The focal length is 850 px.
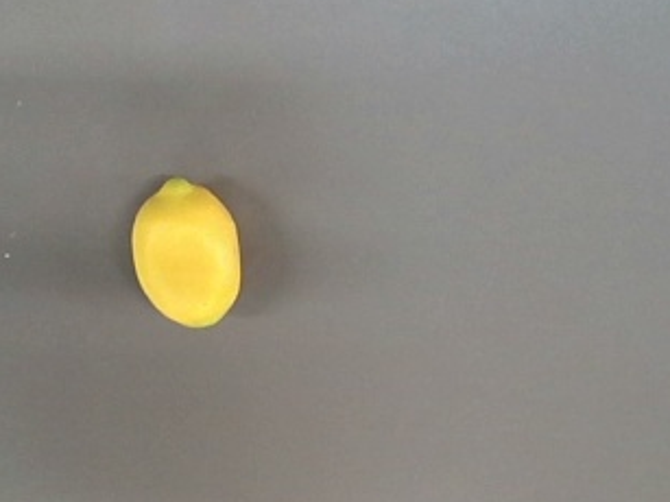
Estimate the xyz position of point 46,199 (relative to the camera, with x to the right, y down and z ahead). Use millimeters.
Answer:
(-180, -32, 525)

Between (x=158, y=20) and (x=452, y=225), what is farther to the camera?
(x=452, y=225)

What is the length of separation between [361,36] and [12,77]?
0.210 m

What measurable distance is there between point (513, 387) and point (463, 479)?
0.076 m

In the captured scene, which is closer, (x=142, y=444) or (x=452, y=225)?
(x=452, y=225)

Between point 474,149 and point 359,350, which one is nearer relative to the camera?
point 474,149

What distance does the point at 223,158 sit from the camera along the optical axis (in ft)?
1.702

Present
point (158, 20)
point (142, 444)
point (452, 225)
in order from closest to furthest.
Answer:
point (158, 20) < point (452, 225) < point (142, 444)

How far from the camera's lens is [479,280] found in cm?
54.3

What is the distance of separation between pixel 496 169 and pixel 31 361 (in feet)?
1.074

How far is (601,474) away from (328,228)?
0.259 m

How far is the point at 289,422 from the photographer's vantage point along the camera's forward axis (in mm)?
571

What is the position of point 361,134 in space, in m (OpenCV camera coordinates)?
(0.016, -0.070, 0.514)

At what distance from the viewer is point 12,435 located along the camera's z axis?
571mm

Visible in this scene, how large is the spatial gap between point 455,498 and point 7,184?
366mm

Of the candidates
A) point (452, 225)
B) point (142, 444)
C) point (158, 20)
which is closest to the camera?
point (158, 20)

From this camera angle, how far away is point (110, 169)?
520 mm

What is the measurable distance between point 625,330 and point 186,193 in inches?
11.62

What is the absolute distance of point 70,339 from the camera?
0.552 meters

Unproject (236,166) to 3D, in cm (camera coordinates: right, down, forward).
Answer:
(-6.1, -5.1, 52.0)

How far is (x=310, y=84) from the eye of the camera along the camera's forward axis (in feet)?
1.657

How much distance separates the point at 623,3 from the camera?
493 mm

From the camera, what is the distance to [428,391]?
0.565 meters
